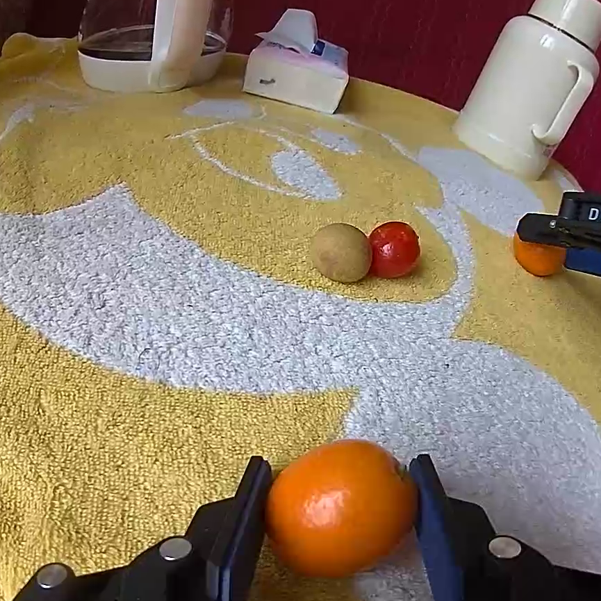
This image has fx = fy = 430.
Prompt: Making a collage where they overlap and the real depth order is kept, which of the red tomato seen at (396,249) or the orange seen at (342,506) goes behind?
Response: The red tomato.

Prompt: Using clock directions with 12 straight ahead, is the red tomato seen at (396,249) nearer 9 o'clock or 3 o'clock for someone behind the camera facing the same way?
Response: 3 o'clock.

Prompt: If the rule is 'grab the orange seen at (342,506) unless it is closer to the camera than the red tomato seen at (396,249)', should the orange seen at (342,506) be grabbed?
Response: No.

Prompt: Is it false that the red tomato seen at (396,249) sits right of the photo's centre?
Response: No.

